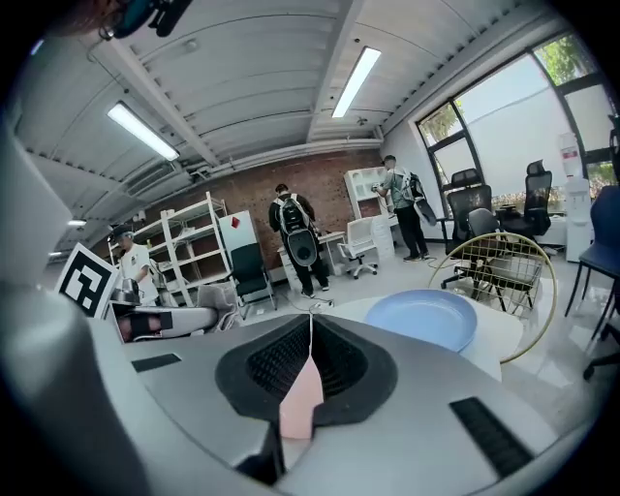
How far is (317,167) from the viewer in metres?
2.908

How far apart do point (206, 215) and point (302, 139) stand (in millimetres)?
2527

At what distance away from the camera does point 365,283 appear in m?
1.916

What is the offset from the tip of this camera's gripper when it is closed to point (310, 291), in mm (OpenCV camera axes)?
(-18, 607, 1936)

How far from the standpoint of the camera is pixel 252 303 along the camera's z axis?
2.168 meters

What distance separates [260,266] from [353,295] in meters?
1.351

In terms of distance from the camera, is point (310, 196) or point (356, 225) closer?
point (356, 225)

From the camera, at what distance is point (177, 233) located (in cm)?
240.6

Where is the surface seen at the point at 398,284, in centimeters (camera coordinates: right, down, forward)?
(104.6, 47.6, 159.5)

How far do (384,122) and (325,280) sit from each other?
350.9 centimetres

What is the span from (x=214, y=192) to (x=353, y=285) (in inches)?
122.17

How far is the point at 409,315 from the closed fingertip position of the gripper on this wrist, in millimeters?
340

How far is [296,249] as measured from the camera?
6.270ft

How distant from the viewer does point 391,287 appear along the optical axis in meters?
1.593

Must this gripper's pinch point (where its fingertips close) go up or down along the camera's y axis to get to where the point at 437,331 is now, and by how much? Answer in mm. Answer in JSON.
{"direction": "down", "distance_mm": 125}

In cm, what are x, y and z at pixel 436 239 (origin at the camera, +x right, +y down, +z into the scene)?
(255.5, -11.0, 248.8)

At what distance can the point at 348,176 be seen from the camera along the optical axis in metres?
2.810

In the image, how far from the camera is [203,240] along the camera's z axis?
251.0 centimetres

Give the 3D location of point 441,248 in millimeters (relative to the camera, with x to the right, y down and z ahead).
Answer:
(2326, 61, 2142)

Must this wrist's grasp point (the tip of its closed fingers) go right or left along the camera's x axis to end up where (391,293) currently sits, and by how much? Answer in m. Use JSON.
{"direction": "right", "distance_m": 0.894}

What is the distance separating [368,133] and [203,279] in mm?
4656

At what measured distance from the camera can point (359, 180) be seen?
2.788 meters

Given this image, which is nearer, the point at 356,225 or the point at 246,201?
the point at 356,225

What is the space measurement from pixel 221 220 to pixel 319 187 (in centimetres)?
197.5
